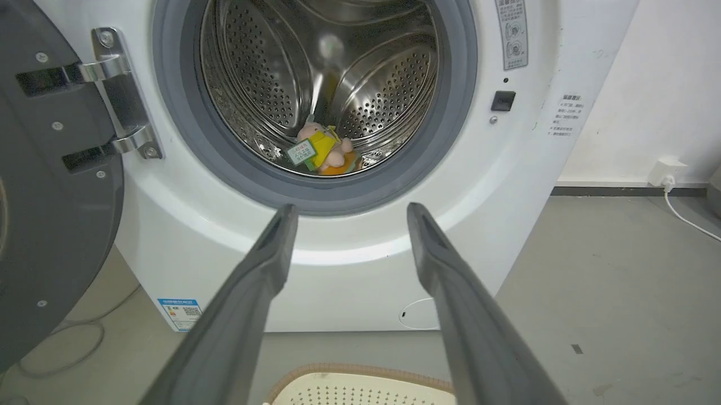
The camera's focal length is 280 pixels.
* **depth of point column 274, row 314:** 50.1 centimetres
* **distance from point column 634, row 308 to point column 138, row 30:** 105.6 centimetres
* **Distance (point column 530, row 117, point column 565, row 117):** 3.7 centimetres
